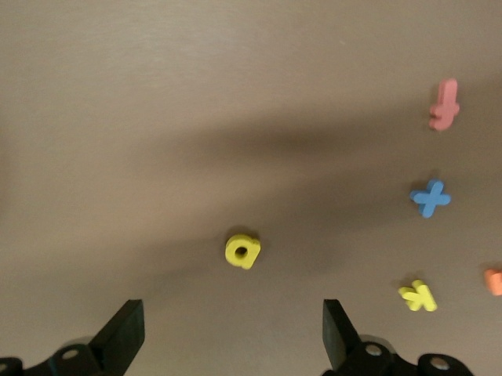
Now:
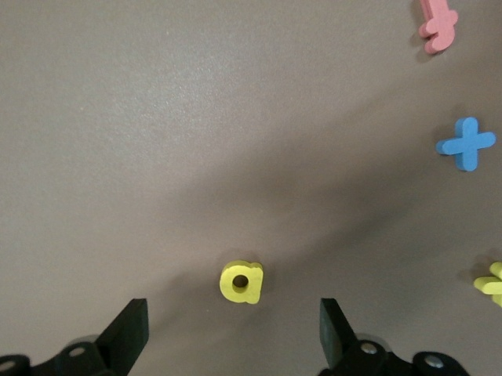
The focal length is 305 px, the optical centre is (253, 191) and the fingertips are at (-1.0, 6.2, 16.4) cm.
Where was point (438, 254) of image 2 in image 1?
[383, 266]
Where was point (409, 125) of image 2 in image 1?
[397, 173]
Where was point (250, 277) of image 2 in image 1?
[250, 250]
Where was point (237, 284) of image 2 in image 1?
[238, 252]
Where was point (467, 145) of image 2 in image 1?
[430, 199]
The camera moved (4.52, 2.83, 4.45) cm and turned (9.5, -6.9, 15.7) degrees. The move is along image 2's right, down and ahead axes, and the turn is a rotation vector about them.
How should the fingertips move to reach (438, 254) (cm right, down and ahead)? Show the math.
In image 1: (383, 266)
Lens distortion: small
Without the rotation = (383, 266) rotated by (-9.5, 6.9, -15.7) degrees = (462, 280)
Disparity in y = 280 - 254 = 26 px
Pixels from centre = 280 - 191 = 89 px
Depth = (focal length * move down - pixels from centre * move ahead) / disparity = (305 * 2.83 - 89 * 4.45) / 26 = (863.15 - 396.05) / 26 = 467.1 / 26 = 18.0 cm
Right of the camera ≈ 11.1 cm
Down from the camera ≈ 3.8 cm
From the fingertips = (right, down, depth) - fingertips = (11.1, 3.8, 18.0) - (-1.0, 6.2, 16.4) = (12.1, -2.4, 1.6) cm
Between the fingers? no
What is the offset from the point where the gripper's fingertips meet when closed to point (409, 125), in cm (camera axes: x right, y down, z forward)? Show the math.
In image 1: (397, 173)
Lens distortion: small
Without the rotation = (397, 173) rotated by (-9.5, 6.9, -15.7) degrees = (439, 178)
Disparity in y = 178 - 125 = 53 px
Pixels from centre = 178 - 191 = -13 px
Depth = (focal length * move down - pixels from centre * move ahead) / disparity = (305 * 2.83 - (-13) * 4.45) / 53 = (863.15 - (-57.85)) / 53 = 921 / 53 = 17.4 cm
Right of the camera = (x - centre x) * depth / focal length = (409 - 253) * 17.4 / 305 = 8.9 cm
Down from the camera = (y - centre y) * depth / focal length = (125 - 191) * 17.4 / 305 = -3.8 cm
From the fingertips = (right, down, depth) - fingertips = (8.9, -3.8, 17.4) - (-1.0, 6.2, 16.4) = (9.9, -10.0, 1.0) cm
Between the fingers? no
